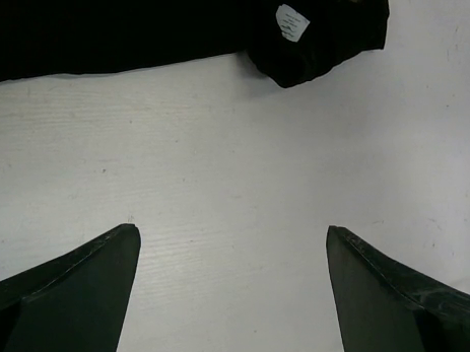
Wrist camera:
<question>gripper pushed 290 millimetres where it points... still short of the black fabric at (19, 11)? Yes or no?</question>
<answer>no</answer>
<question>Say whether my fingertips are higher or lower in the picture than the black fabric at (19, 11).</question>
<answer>lower</answer>
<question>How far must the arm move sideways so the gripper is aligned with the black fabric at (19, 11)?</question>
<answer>left 154 millimetres</answer>
